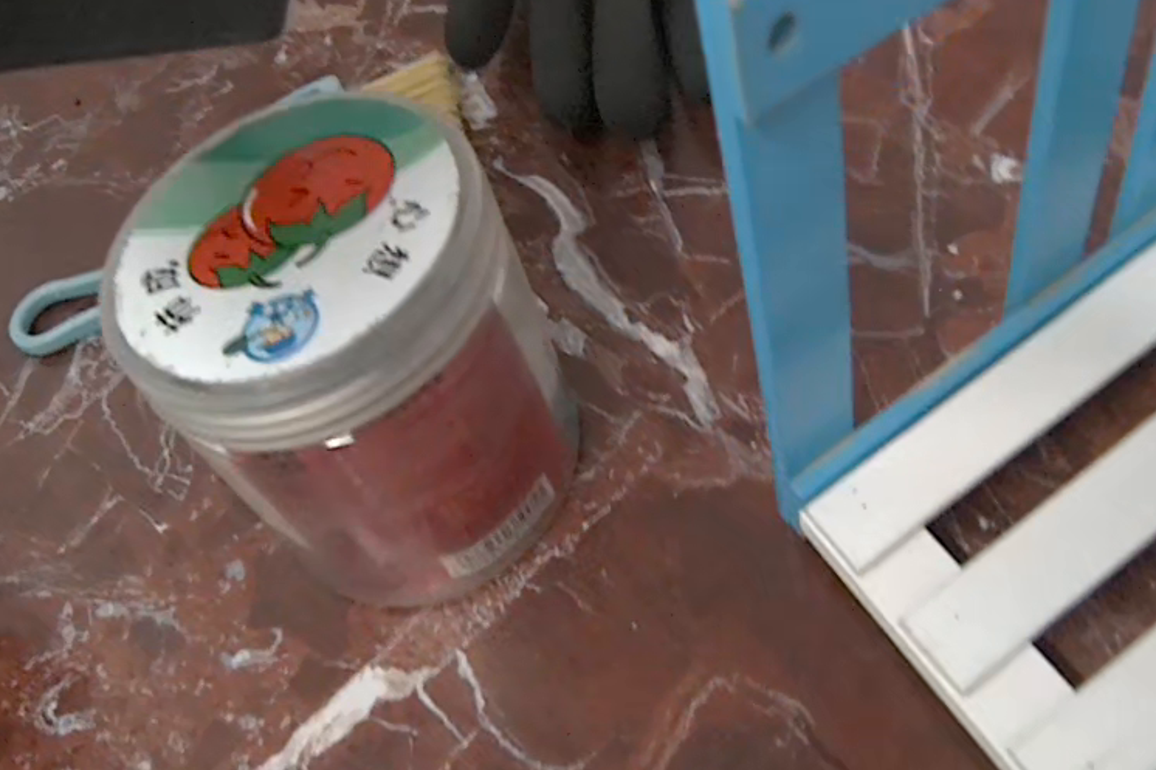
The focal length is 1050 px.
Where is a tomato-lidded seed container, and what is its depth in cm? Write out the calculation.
Position in the image: (323, 321)
Opposite edges: (186, 438), (521, 270)
Apparent span = sqrt((521 - 186)^2 + (438 - 270)^2) = 375 px
Actual span: about 7.4 cm
Distance from the camera = focal length * actual span / apparent span = 1050 * 7.4 / 375 = 20.7 cm
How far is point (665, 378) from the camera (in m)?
0.289
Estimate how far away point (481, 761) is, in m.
0.240
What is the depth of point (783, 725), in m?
0.233
